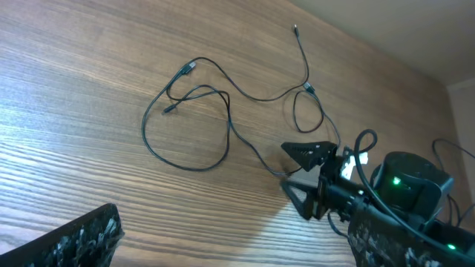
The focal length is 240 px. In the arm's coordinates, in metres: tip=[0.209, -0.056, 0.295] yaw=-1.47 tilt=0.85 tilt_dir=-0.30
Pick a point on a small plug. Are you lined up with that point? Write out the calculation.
Small plug: at (188, 67)
Where the gripper would land if it went straight down: (153, 212)
Offset right in the picture ≈ 0.036 m
Offset up in the picture ≈ 0.260 m
Picture right, in the arm's axes = (cos(yaw), sin(yaw)) = (cos(-1.47), sin(-1.47)) = (0.101, -0.995)
Picture up, in the arm's axes = (-sin(yaw), cos(yaw)) = (0.995, 0.101)
Move = offset right × picture right + offset up × picture up = 0.036 × (0.101, -0.995) + 0.260 × (0.995, 0.101) = (0.262, -0.010) m
New position = tip + move = (0.209, -0.056) + (0.262, -0.010) = (0.471, -0.066) m
Length of the move = √(0.262² + (-0.010)²) = 0.262 m
Lined up (within 0.02 m)? 0.262 ≥ 0.02, so no
